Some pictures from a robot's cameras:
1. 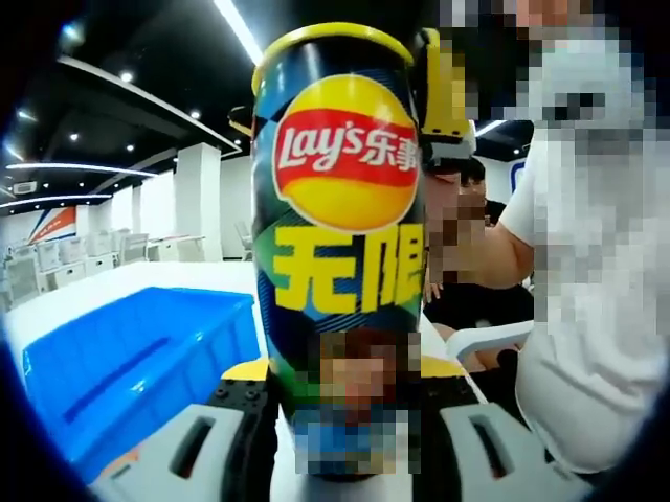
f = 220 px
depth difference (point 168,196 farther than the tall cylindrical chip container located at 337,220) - 3.7 m
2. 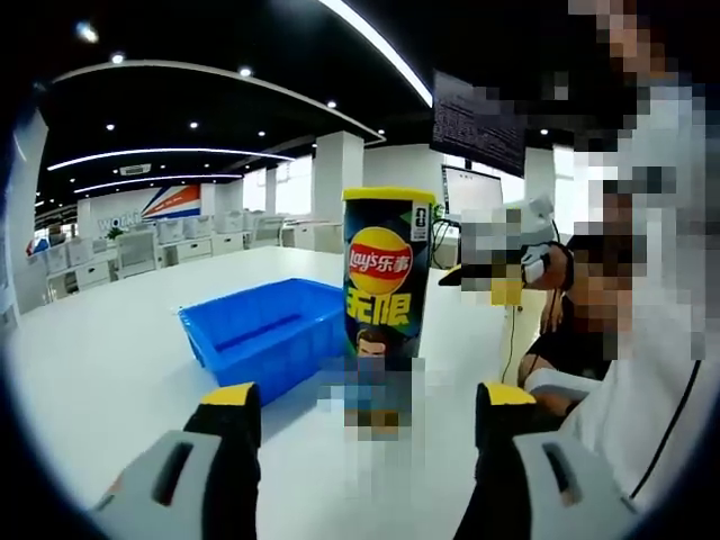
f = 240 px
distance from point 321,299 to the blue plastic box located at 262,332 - 0.1 m
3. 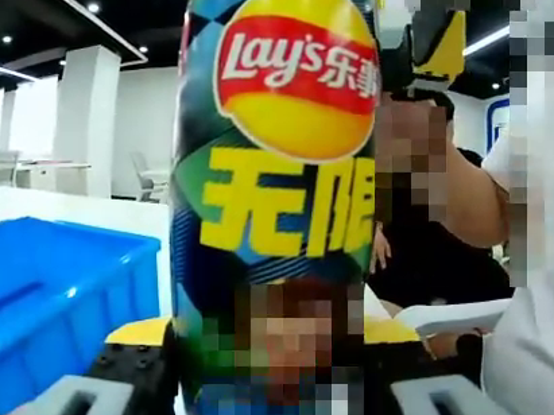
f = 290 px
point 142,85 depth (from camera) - 4.2 m
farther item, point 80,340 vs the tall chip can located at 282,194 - point 80,340
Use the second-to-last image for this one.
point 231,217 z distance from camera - 2.3 m
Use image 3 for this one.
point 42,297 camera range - 0.2 m
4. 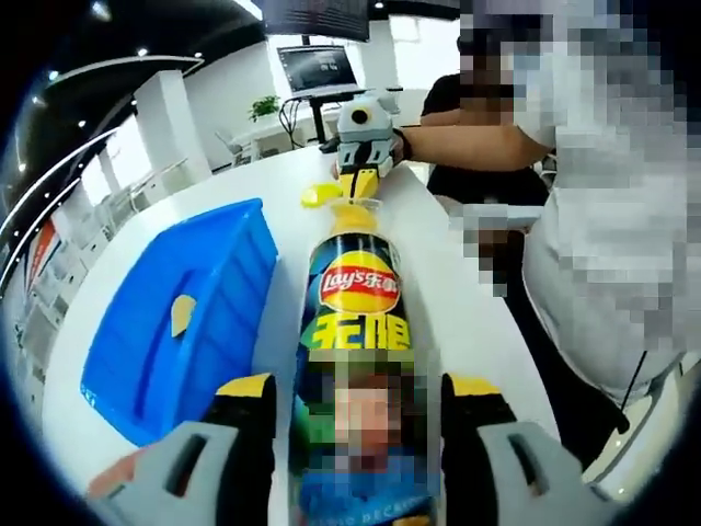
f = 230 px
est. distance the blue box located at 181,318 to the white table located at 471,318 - 0.3 m
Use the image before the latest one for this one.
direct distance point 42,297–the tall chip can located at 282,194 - 0.3 m
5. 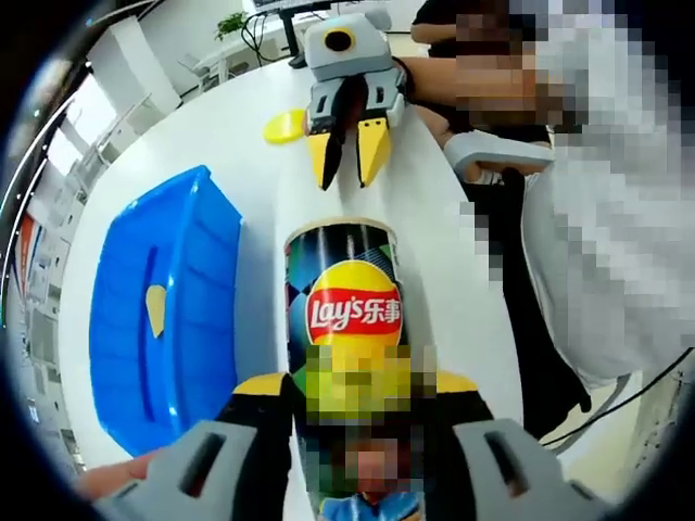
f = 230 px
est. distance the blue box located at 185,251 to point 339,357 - 0.1 m
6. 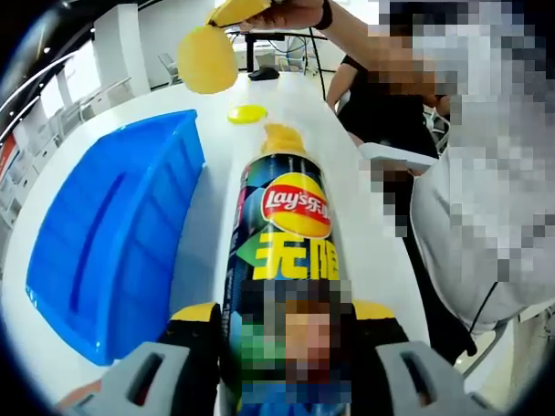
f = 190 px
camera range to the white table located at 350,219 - 0.2 m
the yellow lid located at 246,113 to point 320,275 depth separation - 0.2 m
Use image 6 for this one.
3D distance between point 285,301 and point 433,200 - 0.3 m
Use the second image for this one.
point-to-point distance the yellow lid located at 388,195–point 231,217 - 2.7 m
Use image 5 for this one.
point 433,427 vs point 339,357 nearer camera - point 433,427
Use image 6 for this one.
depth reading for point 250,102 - 0.4 m
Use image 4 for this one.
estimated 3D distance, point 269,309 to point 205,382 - 0.1 m
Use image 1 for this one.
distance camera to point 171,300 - 0.2 m
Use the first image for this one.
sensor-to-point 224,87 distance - 2.0 m
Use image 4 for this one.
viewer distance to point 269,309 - 0.2 m
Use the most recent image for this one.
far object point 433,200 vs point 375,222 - point 433,200
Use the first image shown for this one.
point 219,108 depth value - 2.5 m
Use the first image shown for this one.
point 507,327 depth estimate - 0.4 m
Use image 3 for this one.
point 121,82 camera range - 4.2 m
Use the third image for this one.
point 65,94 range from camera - 3.2 m
